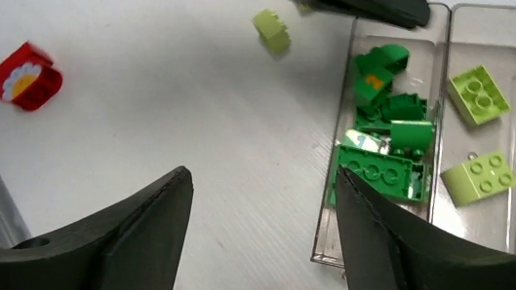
In the photo, the red lego at (26, 80) is found to the left of the gripper.
The axial distance from the jaws to the red lego at (26, 80) is 231 mm.
Along the gripper's pointing direction, the small pale yellow-green brick at (271, 28) lies ahead of the fingertips by 240 mm.
